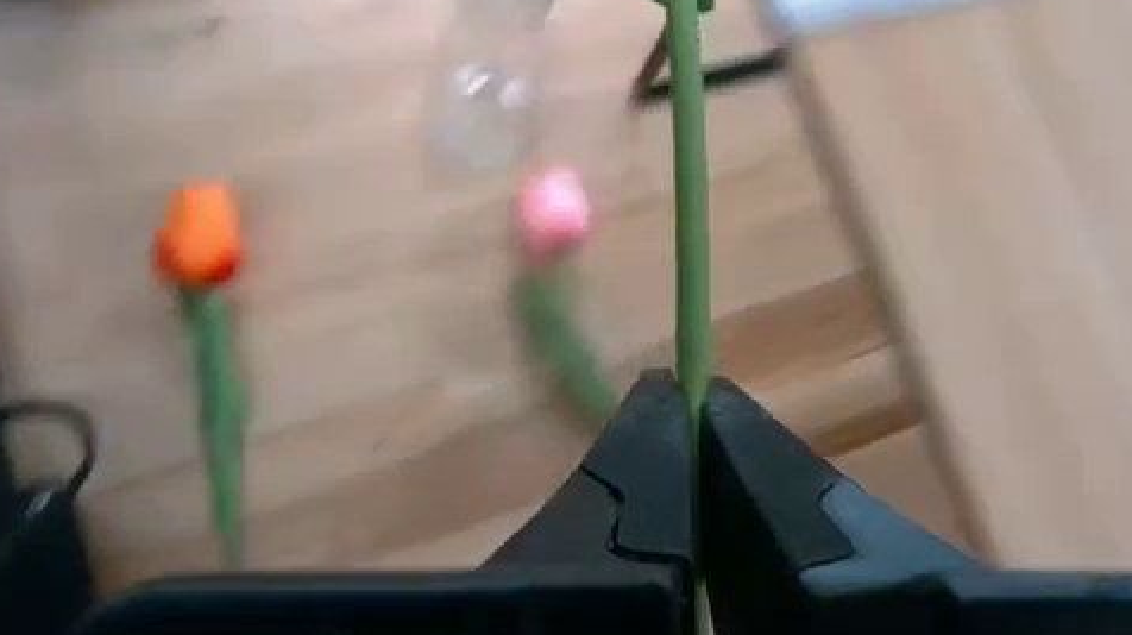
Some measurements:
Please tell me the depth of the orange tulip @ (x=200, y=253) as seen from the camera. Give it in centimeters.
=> About 32.5 cm
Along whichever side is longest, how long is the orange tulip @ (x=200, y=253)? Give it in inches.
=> About 1.8 in
